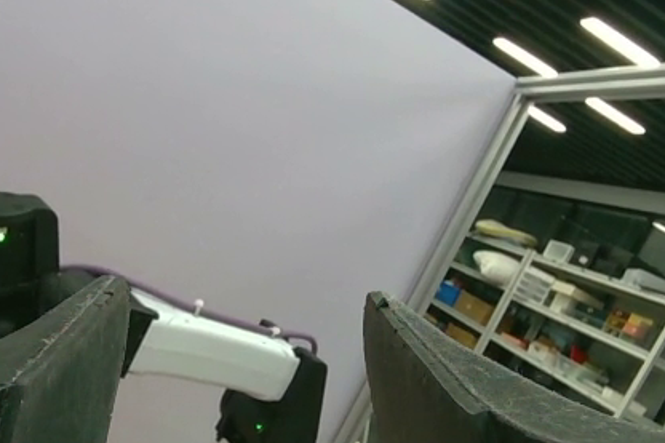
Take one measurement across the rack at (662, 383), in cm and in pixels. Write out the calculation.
Actual span ≈ 86.5 cm
Edges: (550, 377), (598, 274)
Span in the image = √((598 - 550)² + (377 - 274)²) = 114 px
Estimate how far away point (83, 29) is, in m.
0.844
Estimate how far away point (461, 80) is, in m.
0.966
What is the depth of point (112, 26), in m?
0.850
